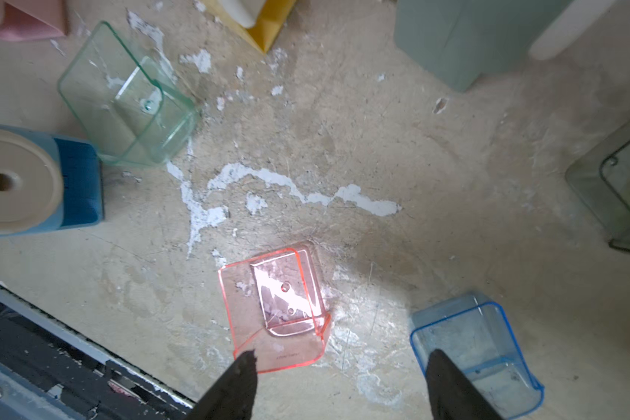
**What forward advance puts the fingertips level with the pink tray seen at x=278, y=300? No need to be exact.**
70 millimeters or so.

**Is the pink tray seen at x=278, y=300 further left than the gripper is? Write 1 for yes and 0 for no.**
1

